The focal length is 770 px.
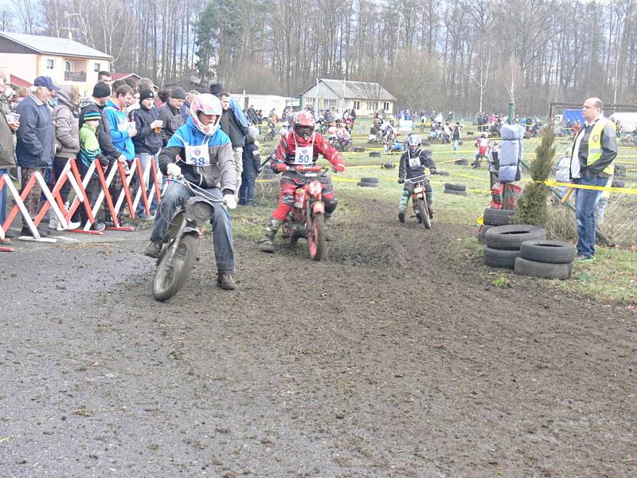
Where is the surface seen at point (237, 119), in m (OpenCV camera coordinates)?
(-1.45, -2.14, 13.88)

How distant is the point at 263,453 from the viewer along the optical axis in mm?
4355

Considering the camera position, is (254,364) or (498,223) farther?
(498,223)

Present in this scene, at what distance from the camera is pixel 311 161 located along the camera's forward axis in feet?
35.4

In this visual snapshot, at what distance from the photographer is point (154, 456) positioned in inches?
167

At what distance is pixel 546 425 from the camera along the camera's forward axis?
4.94 m

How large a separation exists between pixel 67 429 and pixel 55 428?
72 millimetres

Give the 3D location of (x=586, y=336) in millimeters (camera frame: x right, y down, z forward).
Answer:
(2449, 892, 7062)

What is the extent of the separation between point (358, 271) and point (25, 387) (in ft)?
16.8

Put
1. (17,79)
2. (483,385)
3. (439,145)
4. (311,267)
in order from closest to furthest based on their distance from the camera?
(483,385) → (311,267) → (439,145) → (17,79)

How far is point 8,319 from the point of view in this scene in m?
6.77

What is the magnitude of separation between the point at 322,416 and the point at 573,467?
153 cm

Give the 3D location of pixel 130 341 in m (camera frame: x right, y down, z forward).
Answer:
(-1.53, 0.83, 6.29)

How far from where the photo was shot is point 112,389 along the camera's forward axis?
17.1 feet

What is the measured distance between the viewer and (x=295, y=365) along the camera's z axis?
19.3ft

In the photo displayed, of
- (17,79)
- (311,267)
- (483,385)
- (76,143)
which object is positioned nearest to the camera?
(483,385)

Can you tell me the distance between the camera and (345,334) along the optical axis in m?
6.74

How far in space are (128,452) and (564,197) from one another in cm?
938

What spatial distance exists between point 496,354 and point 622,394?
1.09 m

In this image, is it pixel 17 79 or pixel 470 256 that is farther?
pixel 17 79

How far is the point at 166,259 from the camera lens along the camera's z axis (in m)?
7.70

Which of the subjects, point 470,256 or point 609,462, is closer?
point 609,462

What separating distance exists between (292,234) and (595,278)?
4.05 metres
